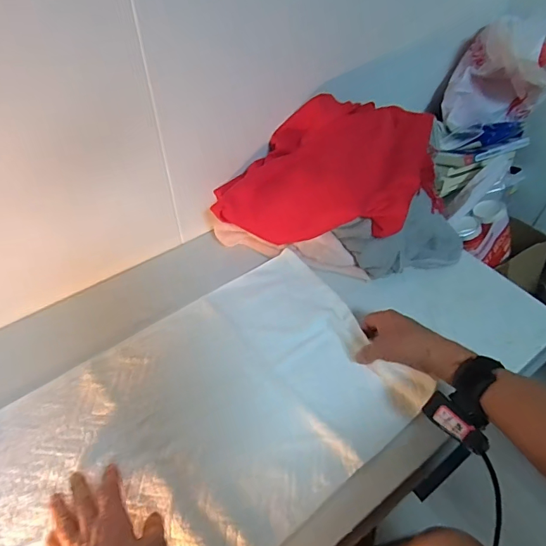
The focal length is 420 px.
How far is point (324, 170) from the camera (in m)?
0.614
